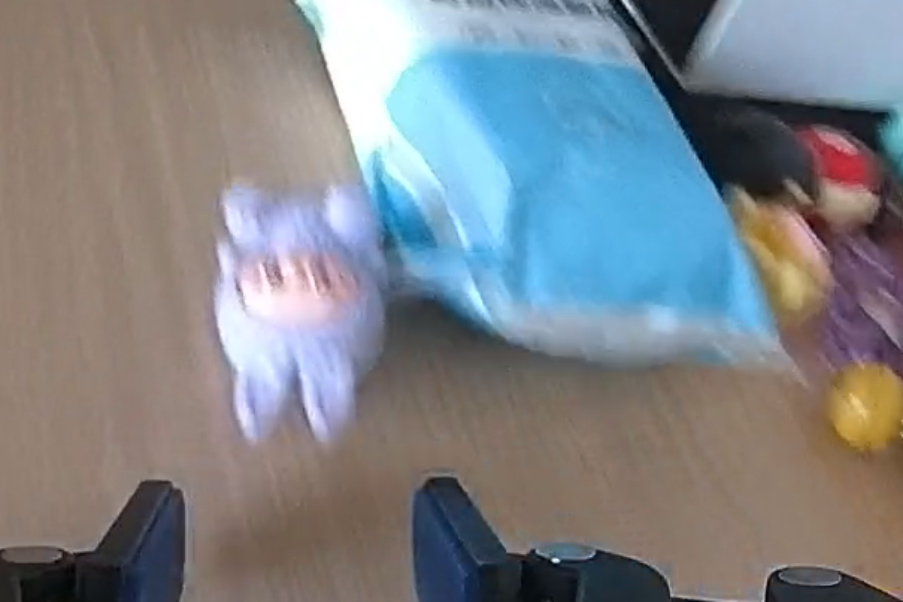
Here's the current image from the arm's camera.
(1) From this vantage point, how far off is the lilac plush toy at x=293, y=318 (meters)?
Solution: 0.195m
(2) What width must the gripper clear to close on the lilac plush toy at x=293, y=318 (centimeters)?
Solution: 3.1cm
